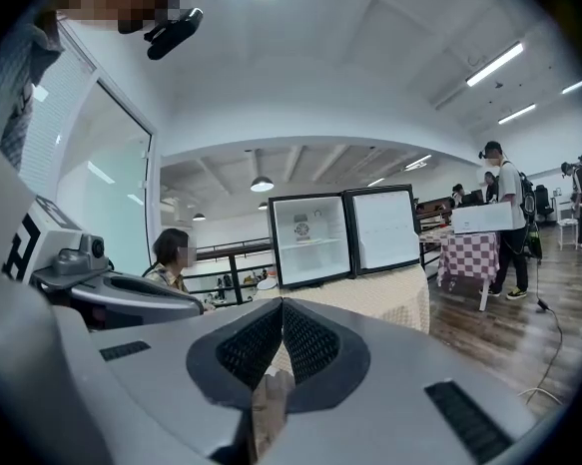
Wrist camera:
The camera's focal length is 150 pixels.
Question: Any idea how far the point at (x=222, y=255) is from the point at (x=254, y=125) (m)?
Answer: 1.51

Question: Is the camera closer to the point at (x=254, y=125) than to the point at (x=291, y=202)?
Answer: no

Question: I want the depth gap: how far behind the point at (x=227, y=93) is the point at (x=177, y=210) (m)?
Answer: 2.24

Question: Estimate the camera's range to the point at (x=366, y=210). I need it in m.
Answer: 0.75

